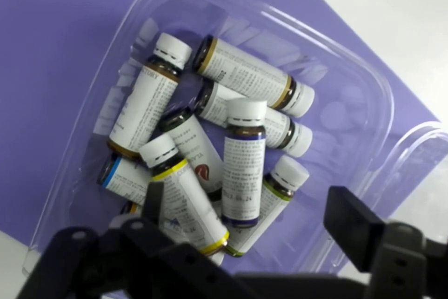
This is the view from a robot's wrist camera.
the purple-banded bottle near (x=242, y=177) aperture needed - 2.4cm
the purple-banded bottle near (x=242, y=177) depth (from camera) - 20.4cm
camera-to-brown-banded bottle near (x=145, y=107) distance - 20.5cm
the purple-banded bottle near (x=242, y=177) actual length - 8.2cm
